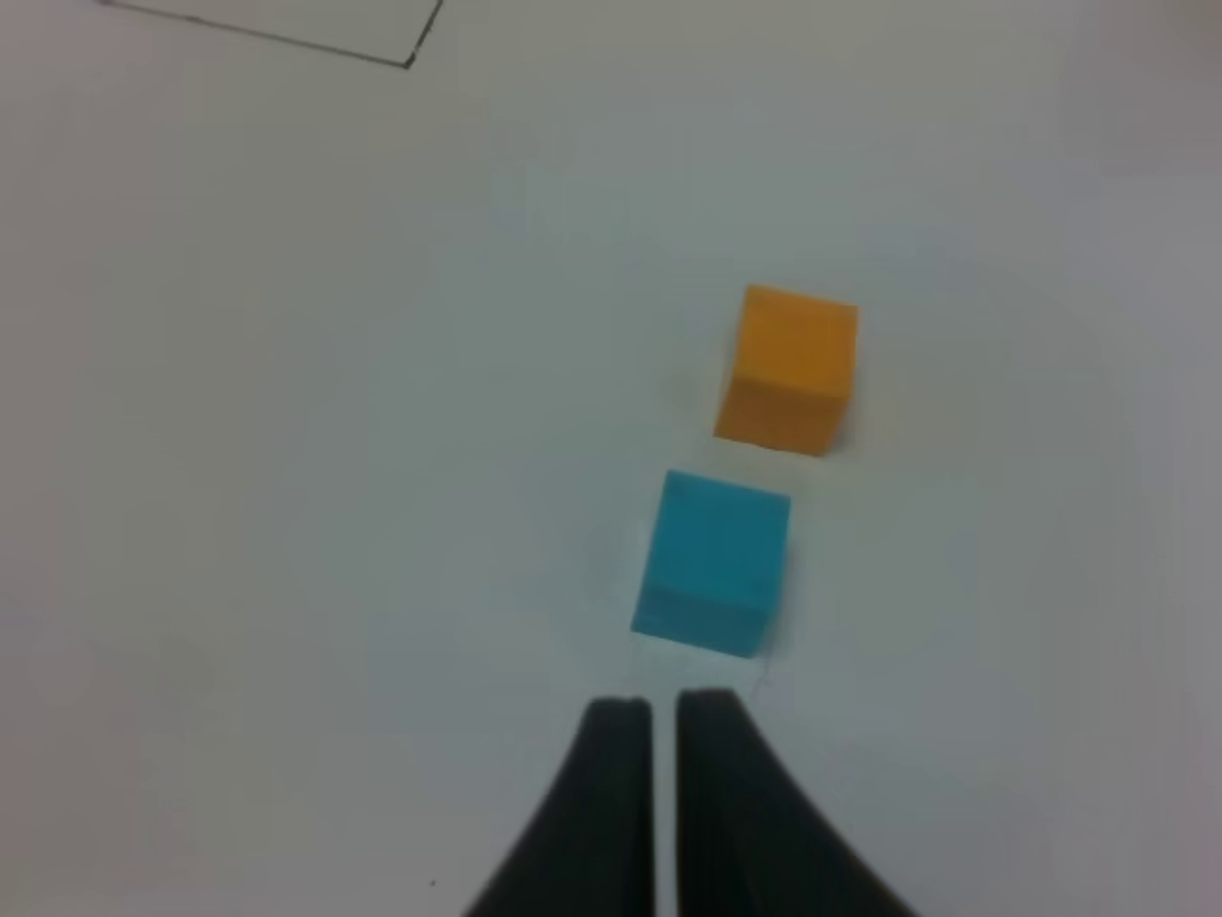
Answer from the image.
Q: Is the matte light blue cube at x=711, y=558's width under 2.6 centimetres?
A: Nope.
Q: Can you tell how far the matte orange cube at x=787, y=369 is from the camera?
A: About 38.4 centimetres.
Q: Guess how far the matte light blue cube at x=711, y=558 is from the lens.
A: About 34.7 centimetres.
